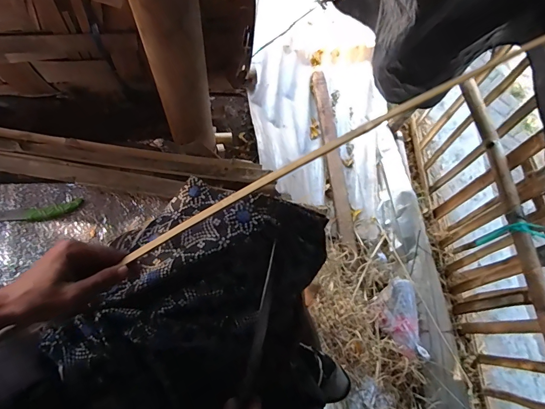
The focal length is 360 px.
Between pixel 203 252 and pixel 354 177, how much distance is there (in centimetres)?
106.0

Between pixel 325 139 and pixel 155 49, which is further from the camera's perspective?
pixel 325 139

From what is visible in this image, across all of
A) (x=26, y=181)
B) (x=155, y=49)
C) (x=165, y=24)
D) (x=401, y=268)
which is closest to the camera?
(x=165, y=24)

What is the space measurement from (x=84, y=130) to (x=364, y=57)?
3.940ft

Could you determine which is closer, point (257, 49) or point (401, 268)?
point (401, 268)

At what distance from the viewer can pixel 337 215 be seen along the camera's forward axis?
1291 mm

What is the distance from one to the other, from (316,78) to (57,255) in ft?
4.48

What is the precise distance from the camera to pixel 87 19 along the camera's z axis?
1.612 ft

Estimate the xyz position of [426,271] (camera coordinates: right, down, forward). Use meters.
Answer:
(0.474, 0.208, 1.183)

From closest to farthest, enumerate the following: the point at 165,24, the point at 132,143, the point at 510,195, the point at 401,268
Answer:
1. the point at 165,24
2. the point at 132,143
3. the point at 510,195
4. the point at 401,268

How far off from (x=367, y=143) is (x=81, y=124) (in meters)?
1.04

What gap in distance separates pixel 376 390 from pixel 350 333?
6.97 inches

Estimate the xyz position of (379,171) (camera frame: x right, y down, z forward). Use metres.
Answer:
(0.388, -0.123, 1.379)

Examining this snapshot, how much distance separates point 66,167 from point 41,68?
0.554 ft

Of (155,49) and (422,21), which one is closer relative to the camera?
(155,49)

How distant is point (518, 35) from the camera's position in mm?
941

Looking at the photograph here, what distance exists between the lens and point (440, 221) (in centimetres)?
138.3

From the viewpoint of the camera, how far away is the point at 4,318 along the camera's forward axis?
0.31 m

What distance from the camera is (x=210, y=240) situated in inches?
17.54

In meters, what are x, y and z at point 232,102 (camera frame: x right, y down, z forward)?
(-0.166, -0.421, 1.479)

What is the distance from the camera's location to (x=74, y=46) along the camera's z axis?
0.52 meters

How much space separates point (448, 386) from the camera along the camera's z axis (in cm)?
105.6

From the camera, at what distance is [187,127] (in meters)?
0.61
